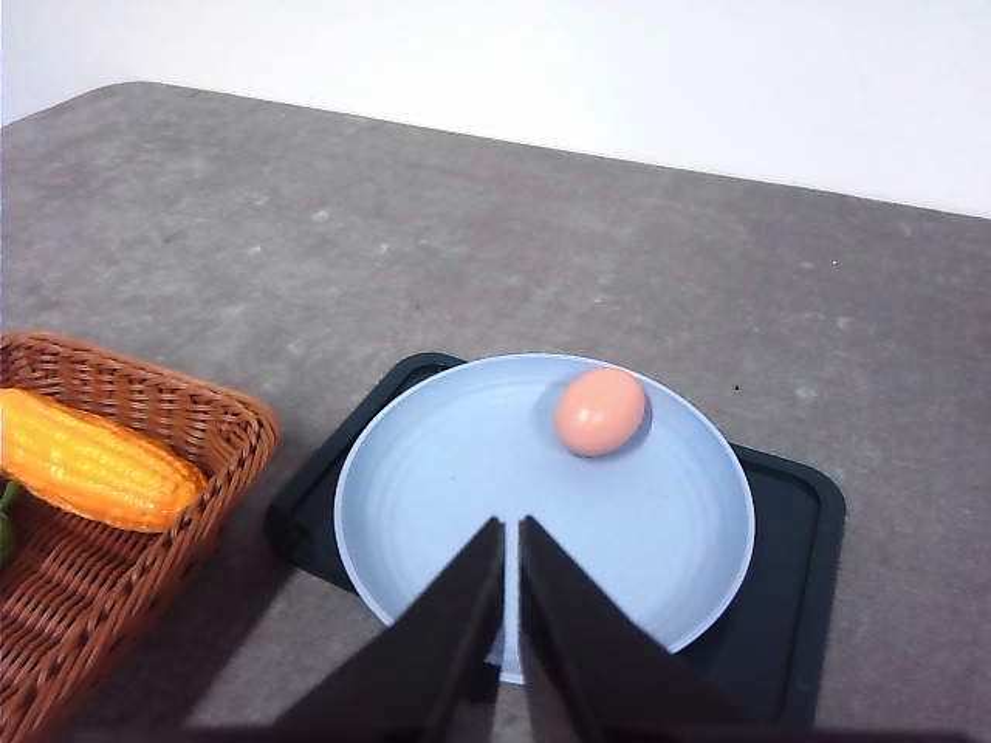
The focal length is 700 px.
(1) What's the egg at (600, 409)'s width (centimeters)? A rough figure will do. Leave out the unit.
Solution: 5
